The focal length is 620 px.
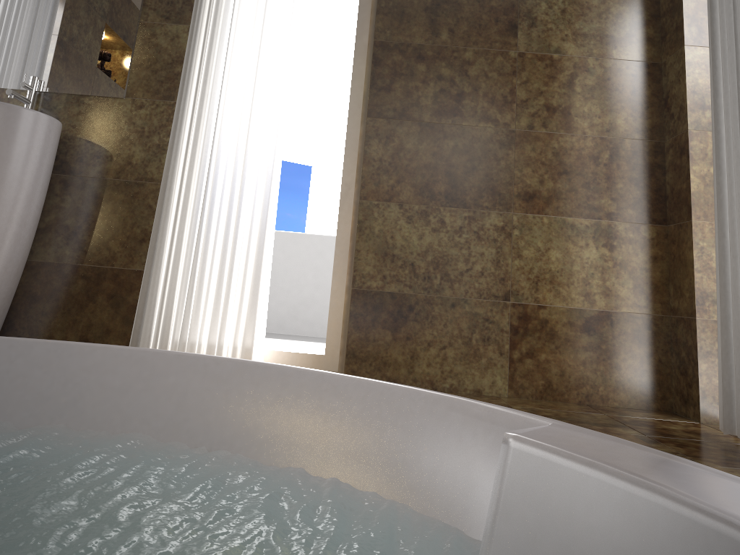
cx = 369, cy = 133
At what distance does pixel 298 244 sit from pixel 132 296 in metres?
2.63

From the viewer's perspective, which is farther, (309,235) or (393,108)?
(309,235)

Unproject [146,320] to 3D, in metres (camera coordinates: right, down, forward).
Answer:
(-0.86, 0.72, 2.41)

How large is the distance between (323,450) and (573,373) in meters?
1.76

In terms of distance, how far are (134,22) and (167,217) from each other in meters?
0.90

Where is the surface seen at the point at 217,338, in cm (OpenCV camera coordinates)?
(-59, 79, 242)

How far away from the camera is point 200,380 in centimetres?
111

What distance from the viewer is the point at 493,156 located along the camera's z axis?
2636 millimetres

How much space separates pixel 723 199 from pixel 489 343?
1.00 m

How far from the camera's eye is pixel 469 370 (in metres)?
2.43

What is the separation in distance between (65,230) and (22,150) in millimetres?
425

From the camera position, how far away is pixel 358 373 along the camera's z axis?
242 cm

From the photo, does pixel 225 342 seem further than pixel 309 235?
No

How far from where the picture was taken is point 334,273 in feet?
8.58

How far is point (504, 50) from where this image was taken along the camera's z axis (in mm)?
2753

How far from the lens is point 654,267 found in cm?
252

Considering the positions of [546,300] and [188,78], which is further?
[188,78]

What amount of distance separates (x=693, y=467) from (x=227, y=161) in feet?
7.20

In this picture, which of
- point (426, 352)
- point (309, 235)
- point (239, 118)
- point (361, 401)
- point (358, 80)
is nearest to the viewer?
point (361, 401)

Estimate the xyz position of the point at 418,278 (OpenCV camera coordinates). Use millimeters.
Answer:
(196, 582, 2512)

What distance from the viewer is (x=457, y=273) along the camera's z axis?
99.1 inches

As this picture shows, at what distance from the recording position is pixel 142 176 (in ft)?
8.57

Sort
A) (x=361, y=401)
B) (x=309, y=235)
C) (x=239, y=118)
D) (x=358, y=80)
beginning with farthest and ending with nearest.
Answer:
(x=309, y=235), (x=358, y=80), (x=239, y=118), (x=361, y=401)
